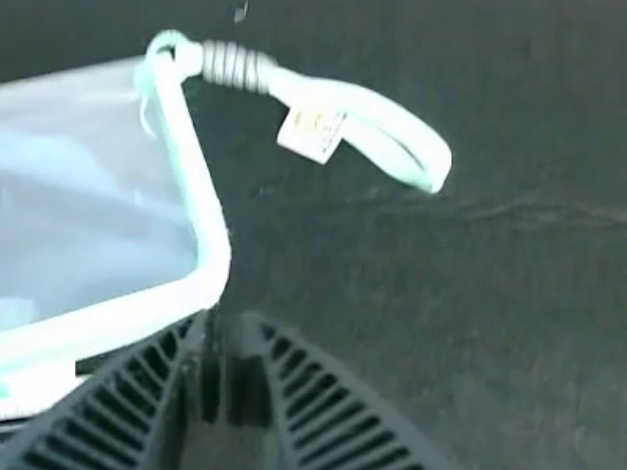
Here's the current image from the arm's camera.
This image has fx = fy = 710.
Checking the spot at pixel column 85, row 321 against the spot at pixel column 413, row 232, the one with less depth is the spot at pixel column 85, row 321.
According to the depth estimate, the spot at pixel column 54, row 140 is 0.324 m from the camera.
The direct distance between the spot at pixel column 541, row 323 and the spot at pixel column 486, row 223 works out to 0.051 m.
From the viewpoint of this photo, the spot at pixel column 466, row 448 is 0.312 m away.
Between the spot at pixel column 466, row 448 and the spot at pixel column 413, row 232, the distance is 0.097 m.
